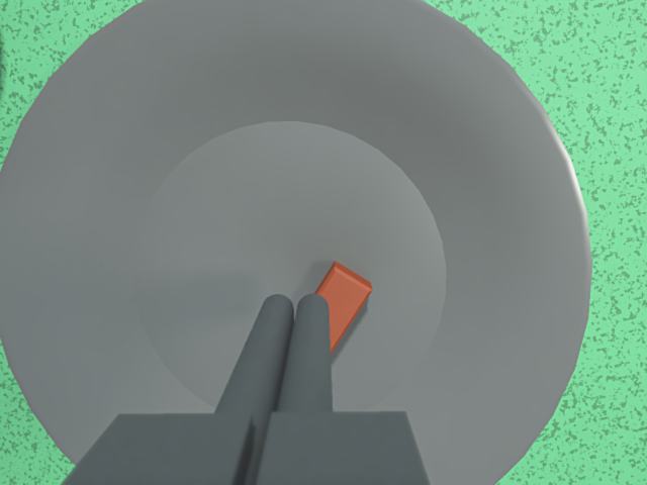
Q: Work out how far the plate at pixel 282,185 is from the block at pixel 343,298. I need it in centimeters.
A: Around 5.5 cm, point to point.
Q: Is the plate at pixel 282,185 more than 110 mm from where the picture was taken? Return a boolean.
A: True
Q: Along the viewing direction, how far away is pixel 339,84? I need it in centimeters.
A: Somewhere near 17.4 cm.
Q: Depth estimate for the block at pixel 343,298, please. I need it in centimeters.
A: I'd estimate 17.6 cm.
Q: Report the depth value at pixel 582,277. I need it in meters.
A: Close to 0.168 m.
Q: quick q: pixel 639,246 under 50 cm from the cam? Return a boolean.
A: True
